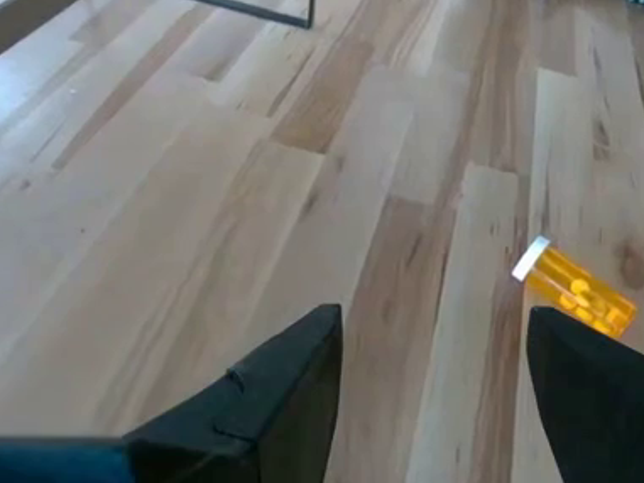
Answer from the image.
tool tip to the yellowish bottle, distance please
~201 mm
